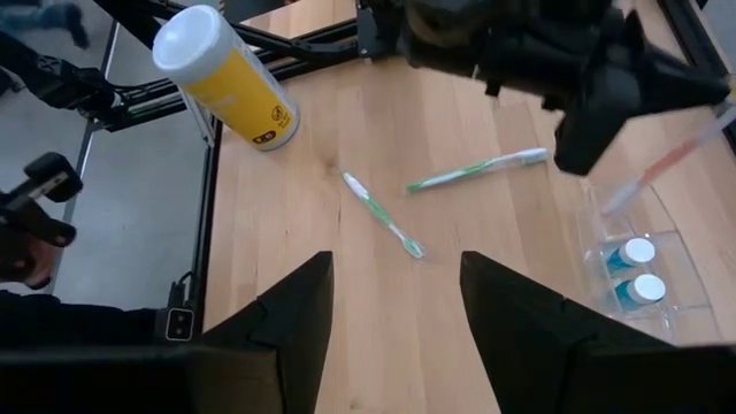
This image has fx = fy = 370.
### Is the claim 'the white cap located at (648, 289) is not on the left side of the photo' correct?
yes

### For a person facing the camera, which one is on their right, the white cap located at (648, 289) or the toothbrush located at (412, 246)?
the toothbrush

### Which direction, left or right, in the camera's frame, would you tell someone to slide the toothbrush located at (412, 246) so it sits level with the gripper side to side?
left

